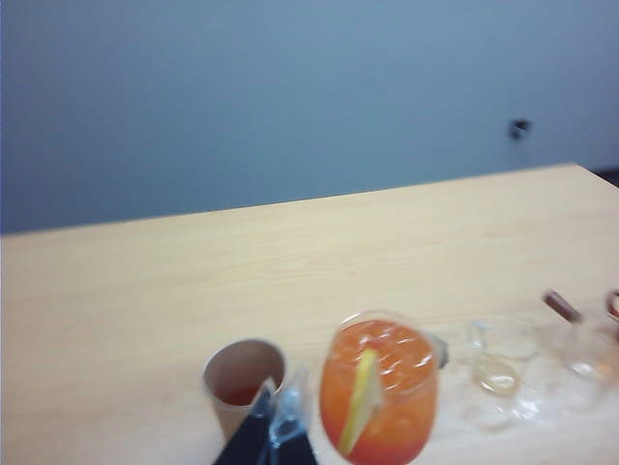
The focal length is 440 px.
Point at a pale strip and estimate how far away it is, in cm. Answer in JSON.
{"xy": [364, 402], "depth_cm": 24.1}
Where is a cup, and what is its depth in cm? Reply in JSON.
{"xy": [237, 372], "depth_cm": 42.1}
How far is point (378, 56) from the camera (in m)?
1.753
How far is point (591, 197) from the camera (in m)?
0.847
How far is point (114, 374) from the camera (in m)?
0.494
